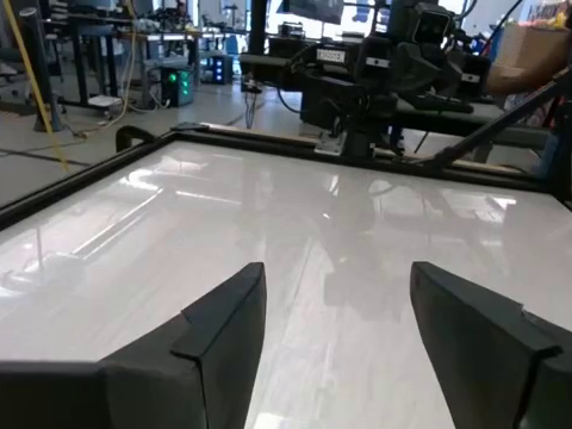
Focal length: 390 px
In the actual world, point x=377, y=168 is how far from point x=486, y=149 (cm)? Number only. 26.6
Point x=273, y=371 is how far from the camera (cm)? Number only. 28.7
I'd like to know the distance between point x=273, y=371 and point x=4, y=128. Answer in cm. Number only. 408.2
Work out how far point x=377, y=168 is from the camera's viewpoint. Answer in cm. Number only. 73.8
